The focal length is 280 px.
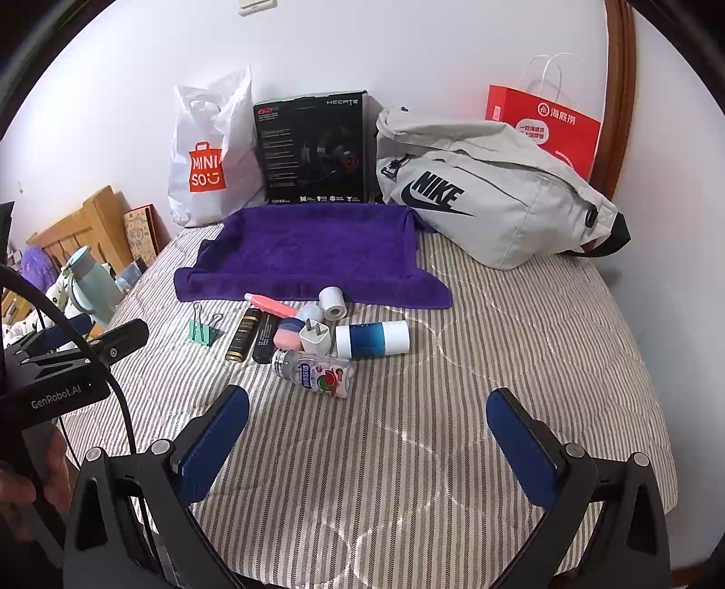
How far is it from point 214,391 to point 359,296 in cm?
21.0

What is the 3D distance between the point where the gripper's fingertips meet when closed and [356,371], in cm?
16.5

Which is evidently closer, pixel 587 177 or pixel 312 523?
pixel 312 523

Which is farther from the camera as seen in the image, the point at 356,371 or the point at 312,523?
the point at 356,371

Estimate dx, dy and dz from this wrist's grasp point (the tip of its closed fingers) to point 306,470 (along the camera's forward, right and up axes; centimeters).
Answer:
(8.7, -5.7, -11.0)

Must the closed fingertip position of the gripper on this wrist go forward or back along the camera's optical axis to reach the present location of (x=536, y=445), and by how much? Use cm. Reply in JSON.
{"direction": "back", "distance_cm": 6.2}

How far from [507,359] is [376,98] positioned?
1.725 ft

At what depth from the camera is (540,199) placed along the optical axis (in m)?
0.297

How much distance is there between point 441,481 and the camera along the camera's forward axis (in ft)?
0.679

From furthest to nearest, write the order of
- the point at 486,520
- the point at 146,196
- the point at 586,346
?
1. the point at 146,196
2. the point at 586,346
3. the point at 486,520

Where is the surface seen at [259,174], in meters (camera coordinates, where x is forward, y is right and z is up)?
(0.504, -0.228, 0.280)

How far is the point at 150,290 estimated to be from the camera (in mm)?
396

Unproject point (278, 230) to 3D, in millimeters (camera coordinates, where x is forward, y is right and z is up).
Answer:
(481, -165, 142)

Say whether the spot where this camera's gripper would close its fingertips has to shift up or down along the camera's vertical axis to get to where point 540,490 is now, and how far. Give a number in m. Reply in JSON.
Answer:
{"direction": "down", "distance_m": 0.018}

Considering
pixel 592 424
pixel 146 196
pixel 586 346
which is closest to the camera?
pixel 592 424

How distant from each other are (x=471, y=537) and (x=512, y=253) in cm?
36.7

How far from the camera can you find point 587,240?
1.094ft

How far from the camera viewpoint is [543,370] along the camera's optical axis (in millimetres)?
278

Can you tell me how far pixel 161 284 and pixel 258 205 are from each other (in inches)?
10.50

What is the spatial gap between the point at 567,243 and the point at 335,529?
1.508 feet

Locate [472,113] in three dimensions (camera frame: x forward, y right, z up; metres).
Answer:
(0.443, 0.215, 0.401)

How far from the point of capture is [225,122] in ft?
1.280

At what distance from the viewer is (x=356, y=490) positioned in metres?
0.204

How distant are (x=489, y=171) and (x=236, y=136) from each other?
444 mm

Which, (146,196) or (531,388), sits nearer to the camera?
(531,388)

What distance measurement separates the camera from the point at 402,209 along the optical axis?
1.507 feet

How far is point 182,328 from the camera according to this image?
1.103ft
